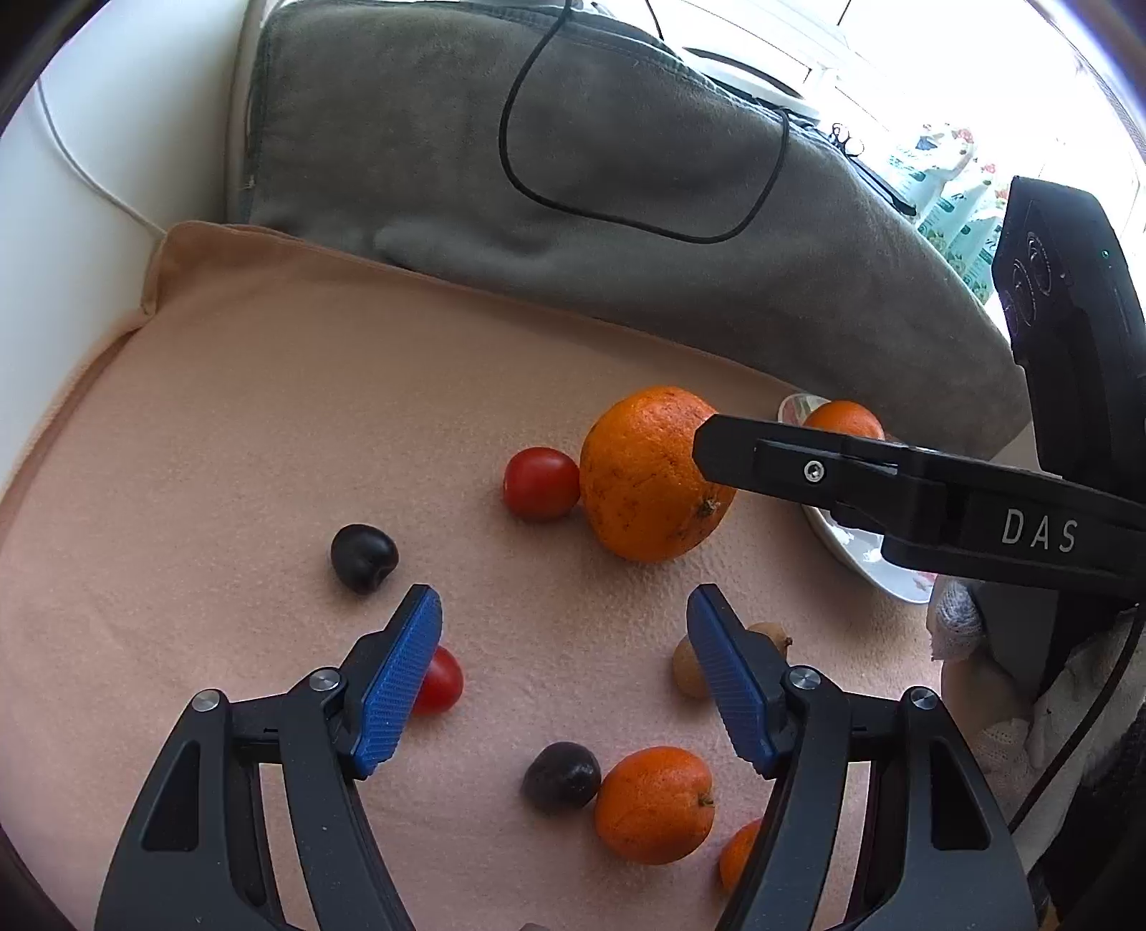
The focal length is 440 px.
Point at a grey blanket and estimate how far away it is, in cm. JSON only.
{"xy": [423, 179], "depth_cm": 21.4}
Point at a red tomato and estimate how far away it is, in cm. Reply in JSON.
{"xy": [543, 480], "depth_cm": 17.3}
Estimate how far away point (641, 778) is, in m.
0.104
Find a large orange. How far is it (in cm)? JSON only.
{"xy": [650, 505], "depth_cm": 15.1}
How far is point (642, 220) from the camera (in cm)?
22.6
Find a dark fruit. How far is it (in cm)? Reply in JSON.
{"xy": [563, 780], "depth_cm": 10.6}
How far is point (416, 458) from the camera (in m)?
0.183
